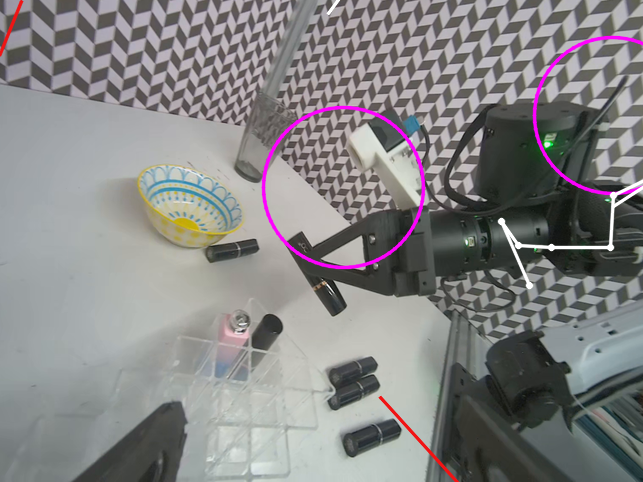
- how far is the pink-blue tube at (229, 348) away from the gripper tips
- 155mm
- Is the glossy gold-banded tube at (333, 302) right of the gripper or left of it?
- right
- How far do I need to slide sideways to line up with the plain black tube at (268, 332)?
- 35mm to the left
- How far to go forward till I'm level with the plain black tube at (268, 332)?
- 122mm
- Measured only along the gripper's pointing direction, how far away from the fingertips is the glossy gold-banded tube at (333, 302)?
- 148mm
